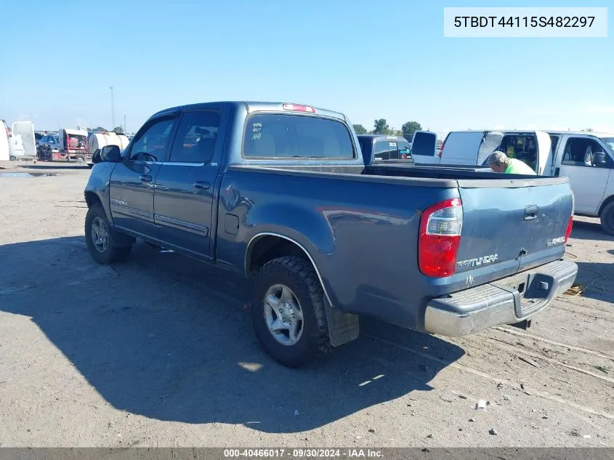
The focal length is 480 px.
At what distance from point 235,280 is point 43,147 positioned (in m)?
32.6

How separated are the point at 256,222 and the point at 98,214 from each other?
11.8ft

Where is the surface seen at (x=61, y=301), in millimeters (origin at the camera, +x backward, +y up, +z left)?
(-5164, -767, 2645)

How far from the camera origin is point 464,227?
290 cm

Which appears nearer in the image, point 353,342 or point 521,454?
point 521,454

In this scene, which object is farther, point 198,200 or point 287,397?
point 198,200

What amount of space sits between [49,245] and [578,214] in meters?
10.5

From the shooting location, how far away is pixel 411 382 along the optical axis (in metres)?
3.70

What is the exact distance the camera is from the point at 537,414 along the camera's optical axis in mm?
3303

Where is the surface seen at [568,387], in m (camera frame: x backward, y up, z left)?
(-3.65, -1.20, -1.99)

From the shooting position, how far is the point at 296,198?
3.58 meters

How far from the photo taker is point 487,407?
337cm

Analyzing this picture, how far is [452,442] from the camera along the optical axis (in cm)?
297

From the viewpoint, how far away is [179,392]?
11.4ft

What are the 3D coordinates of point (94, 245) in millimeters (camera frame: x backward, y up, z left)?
(-6719, -214, 2983)

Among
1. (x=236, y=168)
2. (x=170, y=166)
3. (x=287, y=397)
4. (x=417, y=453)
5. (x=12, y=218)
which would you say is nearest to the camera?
(x=417, y=453)

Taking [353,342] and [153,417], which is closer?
[153,417]

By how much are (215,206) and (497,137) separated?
30.5 ft

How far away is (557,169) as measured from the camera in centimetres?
1079

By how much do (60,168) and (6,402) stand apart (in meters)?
28.3

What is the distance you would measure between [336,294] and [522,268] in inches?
54.9

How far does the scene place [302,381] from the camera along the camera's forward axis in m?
3.65

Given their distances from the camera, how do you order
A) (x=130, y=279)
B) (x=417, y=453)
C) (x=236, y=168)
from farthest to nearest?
(x=130, y=279) > (x=236, y=168) > (x=417, y=453)
